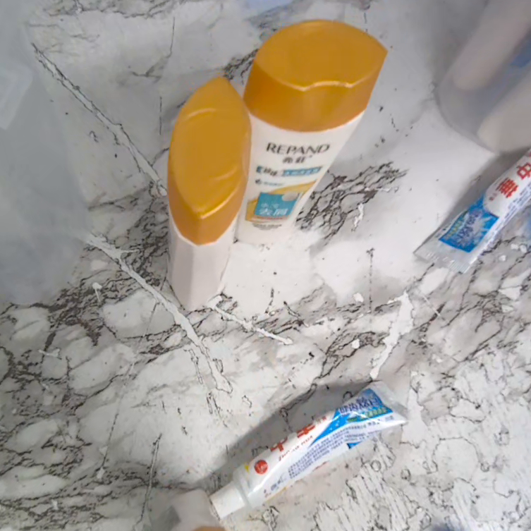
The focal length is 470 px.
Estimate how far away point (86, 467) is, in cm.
21.9
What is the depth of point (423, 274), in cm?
25.3
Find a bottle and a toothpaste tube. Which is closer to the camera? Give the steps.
Bottle: pixel (209, 142), depth ≈ 13.0 cm
Toothpaste tube: pixel (453, 247), depth ≈ 24.7 cm
Compare the depths: 13.0 < 24.7
Closer to the camera: bottle
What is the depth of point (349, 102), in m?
0.14
